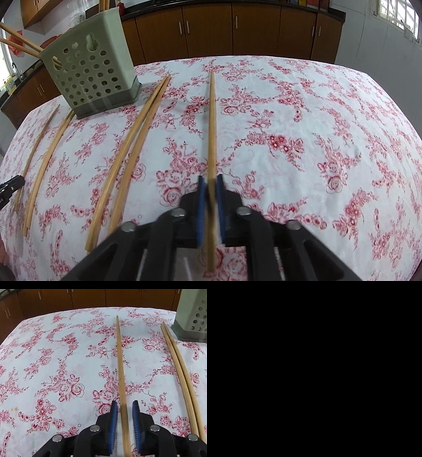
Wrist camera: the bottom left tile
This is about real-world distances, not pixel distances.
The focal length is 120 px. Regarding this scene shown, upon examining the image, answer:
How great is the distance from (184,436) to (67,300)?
4.907 ft

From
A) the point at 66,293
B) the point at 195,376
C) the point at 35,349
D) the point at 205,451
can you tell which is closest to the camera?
the point at 205,451

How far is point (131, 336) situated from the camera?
210 mm

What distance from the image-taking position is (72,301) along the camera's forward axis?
3.940 ft

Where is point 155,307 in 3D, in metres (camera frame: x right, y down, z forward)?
(0.553, -0.745, 1.164)

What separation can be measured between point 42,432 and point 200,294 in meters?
0.286

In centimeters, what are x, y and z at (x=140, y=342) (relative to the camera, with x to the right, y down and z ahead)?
(6.0, -5.2, 19.7)

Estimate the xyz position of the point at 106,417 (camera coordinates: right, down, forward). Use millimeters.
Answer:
(2, 35, 94)

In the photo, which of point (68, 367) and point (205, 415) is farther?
point (68, 367)

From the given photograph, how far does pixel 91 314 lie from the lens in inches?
10.75

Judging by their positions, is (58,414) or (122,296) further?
(122,296)

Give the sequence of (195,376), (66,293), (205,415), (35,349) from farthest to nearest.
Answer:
(66,293)
(35,349)
(195,376)
(205,415)

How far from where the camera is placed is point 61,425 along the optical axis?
12.2 centimetres

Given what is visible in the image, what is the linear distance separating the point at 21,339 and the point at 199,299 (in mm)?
376

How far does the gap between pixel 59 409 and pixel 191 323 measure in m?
0.246

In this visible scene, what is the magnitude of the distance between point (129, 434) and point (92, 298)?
1379 mm

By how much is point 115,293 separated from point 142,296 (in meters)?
0.281

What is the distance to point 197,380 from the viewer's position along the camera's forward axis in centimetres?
13.7

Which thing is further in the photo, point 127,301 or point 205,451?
point 127,301

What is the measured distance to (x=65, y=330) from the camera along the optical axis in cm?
24.2

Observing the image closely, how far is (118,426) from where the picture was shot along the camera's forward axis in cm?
11.6

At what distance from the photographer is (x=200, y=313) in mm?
145

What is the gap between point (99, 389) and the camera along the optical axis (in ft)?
0.483
